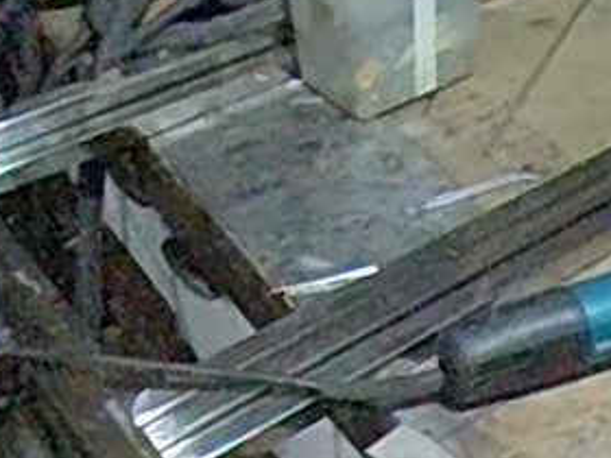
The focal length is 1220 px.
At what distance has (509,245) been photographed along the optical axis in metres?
0.971

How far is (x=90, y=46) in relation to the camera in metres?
1.254

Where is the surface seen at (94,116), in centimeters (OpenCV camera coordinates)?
(-18.9, -10.3, 113.7)

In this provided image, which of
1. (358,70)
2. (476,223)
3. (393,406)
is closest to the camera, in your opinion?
(393,406)

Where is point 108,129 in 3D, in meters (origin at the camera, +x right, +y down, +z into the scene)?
(-0.178, -0.091, 1.144)

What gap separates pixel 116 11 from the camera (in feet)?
4.141

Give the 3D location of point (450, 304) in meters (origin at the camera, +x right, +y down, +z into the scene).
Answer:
(0.112, 0.058, 0.941)

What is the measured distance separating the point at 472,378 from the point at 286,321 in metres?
0.157

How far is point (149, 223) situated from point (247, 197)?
20.1 centimetres

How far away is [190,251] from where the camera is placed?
3.964 feet

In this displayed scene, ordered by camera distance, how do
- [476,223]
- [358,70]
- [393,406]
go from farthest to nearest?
[358,70] > [476,223] > [393,406]

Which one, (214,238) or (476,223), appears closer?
(476,223)

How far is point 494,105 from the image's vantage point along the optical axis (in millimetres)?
1159

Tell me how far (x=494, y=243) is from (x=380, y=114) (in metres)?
0.212

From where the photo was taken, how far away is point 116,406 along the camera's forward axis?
841 millimetres

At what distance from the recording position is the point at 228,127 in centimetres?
117.4

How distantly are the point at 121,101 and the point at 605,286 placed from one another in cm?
51.0

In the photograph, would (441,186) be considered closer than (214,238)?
Yes

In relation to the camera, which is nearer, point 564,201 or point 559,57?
point 564,201

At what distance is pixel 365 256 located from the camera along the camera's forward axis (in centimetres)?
100.9

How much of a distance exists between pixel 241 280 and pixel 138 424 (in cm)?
38.1

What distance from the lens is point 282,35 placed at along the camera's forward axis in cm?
117.9

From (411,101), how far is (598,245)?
0.858ft
